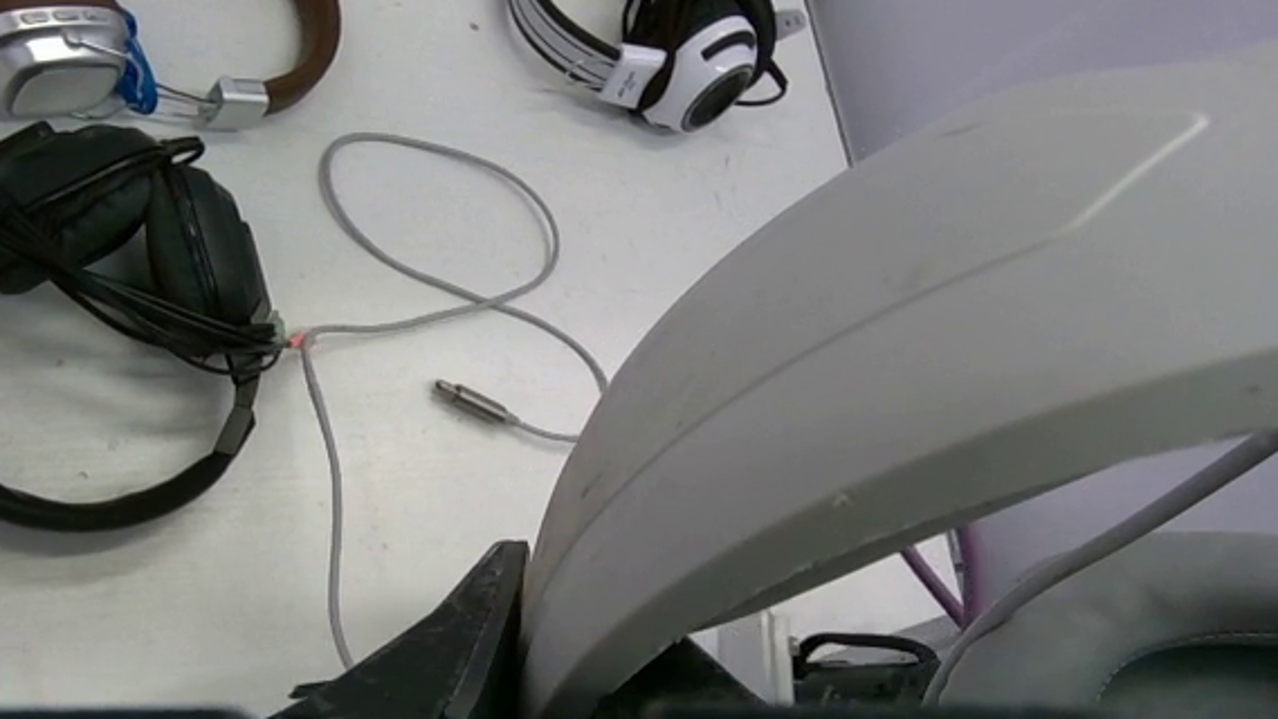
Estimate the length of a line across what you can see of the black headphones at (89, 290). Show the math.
Physical size ≈ 17.3 cm
Edges: (89, 126), (89, 531)
Apparent size = 531 - 126 = 405 px
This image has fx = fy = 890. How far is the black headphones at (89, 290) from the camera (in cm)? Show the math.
Depth = focal length · physical size / apparent size = 890 · 17.3 / 405 = 38.0 cm
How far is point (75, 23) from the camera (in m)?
0.385
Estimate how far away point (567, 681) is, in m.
0.088
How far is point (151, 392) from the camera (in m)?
0.435
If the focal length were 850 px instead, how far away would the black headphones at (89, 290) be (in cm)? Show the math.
Depth = focal length · physical size / apparent size = 850 · 17.3 / 405 = 36.3 cm
